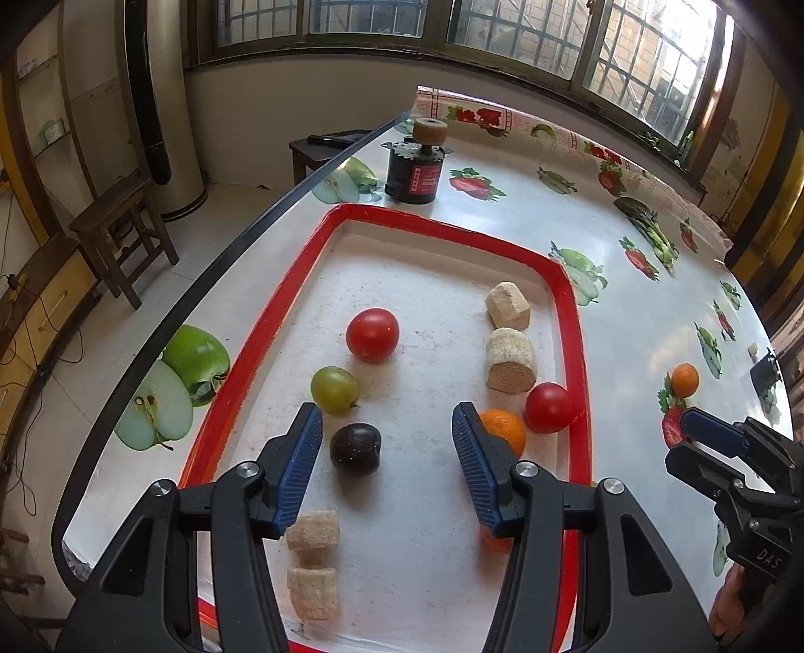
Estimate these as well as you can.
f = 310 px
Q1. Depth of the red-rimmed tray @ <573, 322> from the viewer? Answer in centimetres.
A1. 20.4 centimetres

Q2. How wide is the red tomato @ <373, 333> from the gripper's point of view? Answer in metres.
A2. 0.032 metres

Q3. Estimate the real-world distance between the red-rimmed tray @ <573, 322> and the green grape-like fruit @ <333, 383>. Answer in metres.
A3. 0.178 metres

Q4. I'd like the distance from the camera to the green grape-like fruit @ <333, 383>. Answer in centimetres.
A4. 15.9 centimetres

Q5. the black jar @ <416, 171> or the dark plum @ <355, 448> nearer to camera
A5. the dark plum

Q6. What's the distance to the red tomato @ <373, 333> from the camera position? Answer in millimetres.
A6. 177 millimetres

